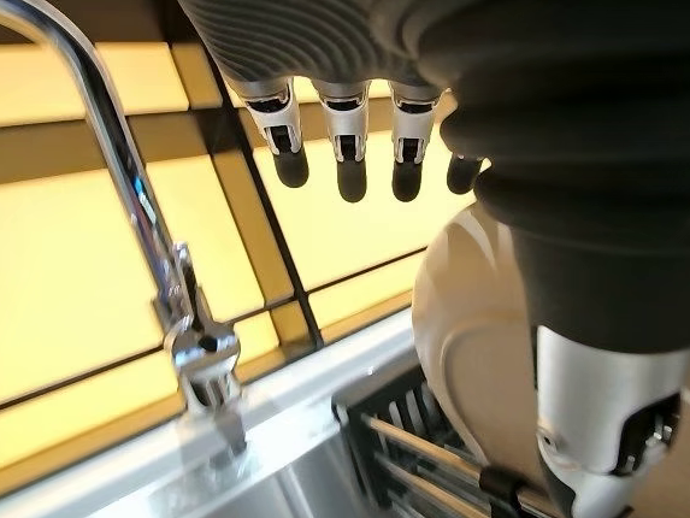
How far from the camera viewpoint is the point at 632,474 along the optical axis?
71 mm

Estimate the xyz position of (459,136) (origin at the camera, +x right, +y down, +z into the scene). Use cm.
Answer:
(1.8, -2.0, 6.1)

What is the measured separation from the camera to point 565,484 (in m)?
0.080

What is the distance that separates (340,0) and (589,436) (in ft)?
0.293

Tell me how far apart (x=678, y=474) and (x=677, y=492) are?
0.011 metres

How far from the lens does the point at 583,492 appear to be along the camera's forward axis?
78 mm

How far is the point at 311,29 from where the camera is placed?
0.232ft

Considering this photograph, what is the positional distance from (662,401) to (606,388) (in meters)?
0.010

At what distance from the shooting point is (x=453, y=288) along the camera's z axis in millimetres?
156

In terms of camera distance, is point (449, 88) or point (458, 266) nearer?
point (449, 88)

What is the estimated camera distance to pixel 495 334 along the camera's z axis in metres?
0.145

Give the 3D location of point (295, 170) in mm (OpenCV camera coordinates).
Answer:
(-21, -37, 162)

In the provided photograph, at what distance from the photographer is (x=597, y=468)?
0.072 m

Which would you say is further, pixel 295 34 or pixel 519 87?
pixel 295 34

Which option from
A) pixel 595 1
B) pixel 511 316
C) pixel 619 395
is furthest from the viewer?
pixel 511 316

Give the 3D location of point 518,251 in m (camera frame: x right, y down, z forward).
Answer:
(0.030, -0.001, 0.065)

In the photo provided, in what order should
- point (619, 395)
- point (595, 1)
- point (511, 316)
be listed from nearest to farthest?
point (595, 1) → point (619, 395) → point (511, 316)

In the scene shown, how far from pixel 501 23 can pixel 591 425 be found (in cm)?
7.0

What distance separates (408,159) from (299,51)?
3.47 inches

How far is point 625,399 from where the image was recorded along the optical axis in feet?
0.206

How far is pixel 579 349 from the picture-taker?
0.063 meters

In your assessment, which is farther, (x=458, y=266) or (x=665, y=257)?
(x=458, y=266)

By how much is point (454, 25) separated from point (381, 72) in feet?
0.118
